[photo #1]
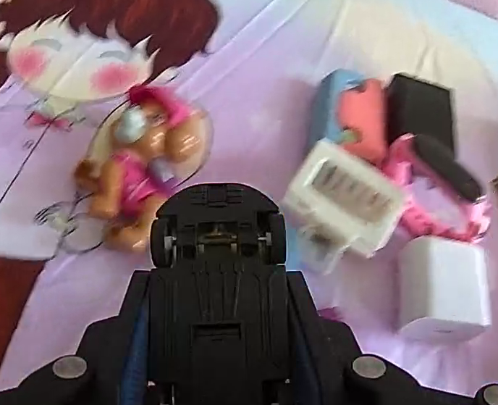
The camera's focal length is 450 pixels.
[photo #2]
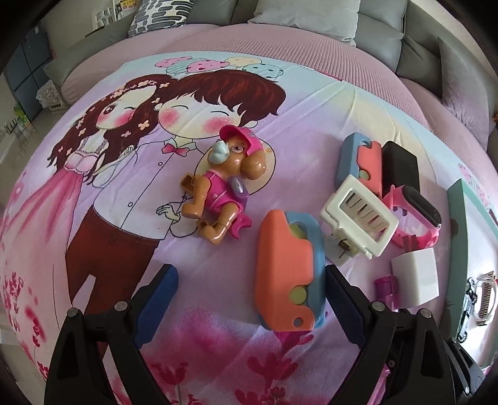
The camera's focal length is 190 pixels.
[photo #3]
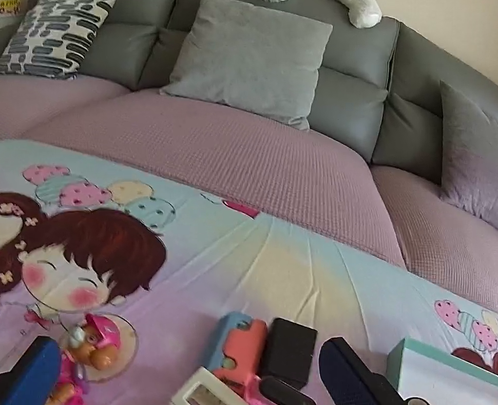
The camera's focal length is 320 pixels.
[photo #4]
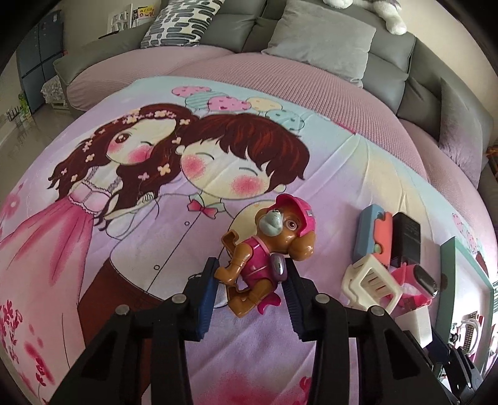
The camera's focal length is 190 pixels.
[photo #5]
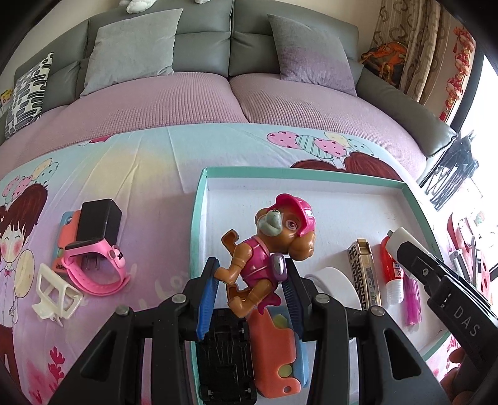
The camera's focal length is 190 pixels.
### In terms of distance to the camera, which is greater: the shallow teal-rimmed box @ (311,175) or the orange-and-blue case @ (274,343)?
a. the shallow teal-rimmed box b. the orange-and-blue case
a

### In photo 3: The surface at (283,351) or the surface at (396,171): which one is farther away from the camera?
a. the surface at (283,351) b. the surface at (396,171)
b

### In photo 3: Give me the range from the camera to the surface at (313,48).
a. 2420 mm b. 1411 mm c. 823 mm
c

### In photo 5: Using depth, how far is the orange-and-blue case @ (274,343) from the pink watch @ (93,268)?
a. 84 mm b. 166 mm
b

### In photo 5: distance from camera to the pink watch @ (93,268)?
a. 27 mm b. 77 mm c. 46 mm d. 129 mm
d

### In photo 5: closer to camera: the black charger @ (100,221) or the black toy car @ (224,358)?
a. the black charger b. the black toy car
b

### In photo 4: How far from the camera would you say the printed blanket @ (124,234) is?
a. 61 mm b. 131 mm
b

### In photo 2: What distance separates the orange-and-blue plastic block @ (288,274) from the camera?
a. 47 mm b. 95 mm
b

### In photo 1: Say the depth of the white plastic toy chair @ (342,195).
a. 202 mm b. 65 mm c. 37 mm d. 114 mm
a

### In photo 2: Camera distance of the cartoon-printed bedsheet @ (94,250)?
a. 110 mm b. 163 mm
a

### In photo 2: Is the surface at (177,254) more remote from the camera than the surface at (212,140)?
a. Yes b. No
b

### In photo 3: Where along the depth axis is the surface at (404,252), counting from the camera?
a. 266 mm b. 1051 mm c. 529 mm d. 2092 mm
c

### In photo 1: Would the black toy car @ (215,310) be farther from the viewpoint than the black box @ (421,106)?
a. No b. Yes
a

